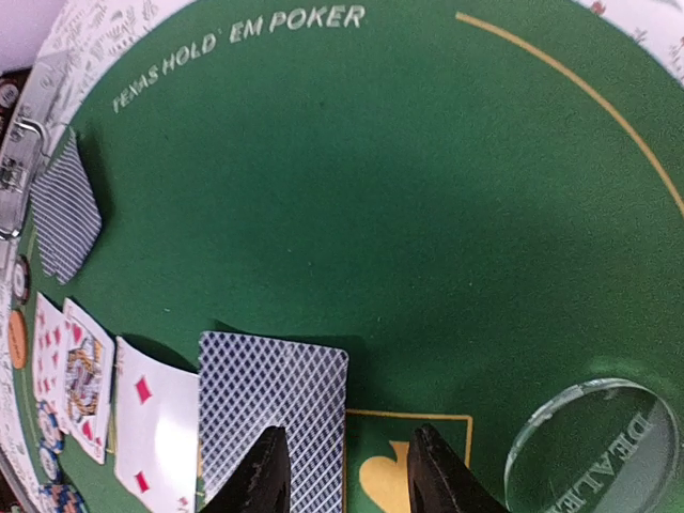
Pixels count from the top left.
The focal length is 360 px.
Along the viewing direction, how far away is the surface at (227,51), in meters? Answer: 0.153 m.
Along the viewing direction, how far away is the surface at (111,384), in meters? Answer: 0.157 m.
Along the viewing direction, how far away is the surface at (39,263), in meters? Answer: 0.201 m.
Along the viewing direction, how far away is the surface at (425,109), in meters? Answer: 0.115 m.
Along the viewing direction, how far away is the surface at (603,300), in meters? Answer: 0.090 m.
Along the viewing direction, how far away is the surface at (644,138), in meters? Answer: 0.087 m.
